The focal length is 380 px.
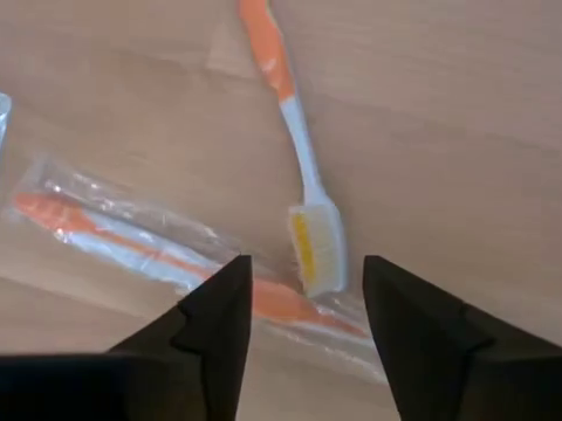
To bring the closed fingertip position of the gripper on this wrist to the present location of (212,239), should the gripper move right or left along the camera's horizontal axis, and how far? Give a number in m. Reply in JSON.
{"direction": "left", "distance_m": 0.034}

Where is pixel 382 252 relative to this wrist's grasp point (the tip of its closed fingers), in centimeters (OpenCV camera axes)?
(2.6, -0.3, 2.4)

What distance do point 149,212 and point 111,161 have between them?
0.076 feet

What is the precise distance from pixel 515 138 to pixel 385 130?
0.141ft

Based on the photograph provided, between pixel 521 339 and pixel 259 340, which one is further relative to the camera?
pixel 259 340

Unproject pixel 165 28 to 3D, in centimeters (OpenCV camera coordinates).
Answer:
(-4.1, -6.4, 13.3)

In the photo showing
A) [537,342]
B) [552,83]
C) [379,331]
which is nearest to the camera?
[537,342]

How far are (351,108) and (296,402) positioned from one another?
107 millimetres

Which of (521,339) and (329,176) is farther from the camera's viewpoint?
(329,176)

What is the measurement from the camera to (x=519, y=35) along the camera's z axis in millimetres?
125

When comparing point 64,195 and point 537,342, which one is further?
point 64,195

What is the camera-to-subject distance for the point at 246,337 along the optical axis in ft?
0.307

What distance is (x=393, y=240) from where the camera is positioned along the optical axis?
133mm

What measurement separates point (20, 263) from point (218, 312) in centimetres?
11.4

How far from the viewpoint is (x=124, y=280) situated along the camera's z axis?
141mm

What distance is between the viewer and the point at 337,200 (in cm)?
13.3

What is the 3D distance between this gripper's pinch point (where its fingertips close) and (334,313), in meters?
0.034

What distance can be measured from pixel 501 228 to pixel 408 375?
0.245 ft

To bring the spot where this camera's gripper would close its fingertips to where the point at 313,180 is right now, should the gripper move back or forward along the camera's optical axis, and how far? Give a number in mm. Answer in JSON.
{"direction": "forward", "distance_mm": 23}

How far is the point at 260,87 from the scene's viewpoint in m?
0.132

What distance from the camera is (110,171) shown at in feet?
0.453

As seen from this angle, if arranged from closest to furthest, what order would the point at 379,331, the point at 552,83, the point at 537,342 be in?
1. the point at 537,342
2. the point at 379,331
3. the point at 552,83

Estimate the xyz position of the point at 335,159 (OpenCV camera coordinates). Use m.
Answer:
(0.019, -0.018, 0.132)

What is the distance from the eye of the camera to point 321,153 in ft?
0.434

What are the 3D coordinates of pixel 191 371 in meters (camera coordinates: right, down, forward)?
(-0.012, 0.022, 0.052)

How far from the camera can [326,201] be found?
0.133 metres
